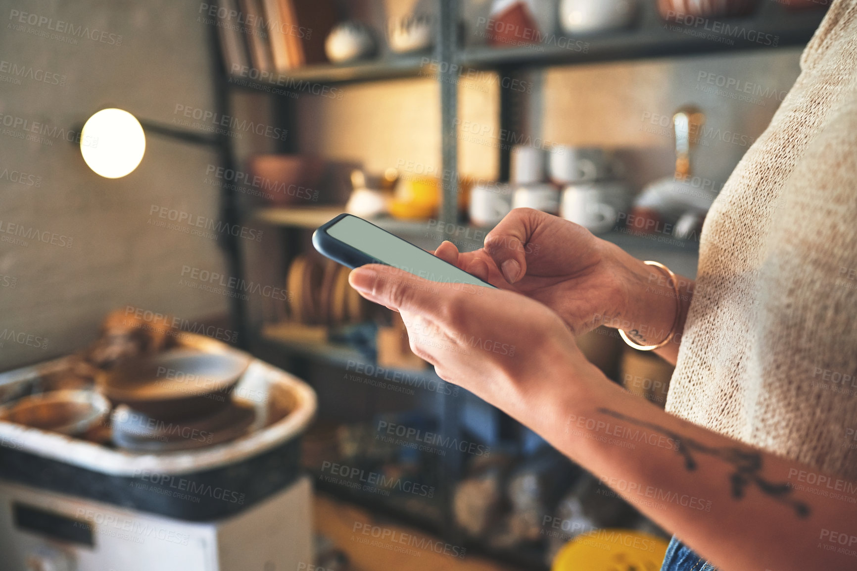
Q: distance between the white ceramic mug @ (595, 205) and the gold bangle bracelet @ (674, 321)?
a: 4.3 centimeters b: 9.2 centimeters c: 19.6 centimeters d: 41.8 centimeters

d

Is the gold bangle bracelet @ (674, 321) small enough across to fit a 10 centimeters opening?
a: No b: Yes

b

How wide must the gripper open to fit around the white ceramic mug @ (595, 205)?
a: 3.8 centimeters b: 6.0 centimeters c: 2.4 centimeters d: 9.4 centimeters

d

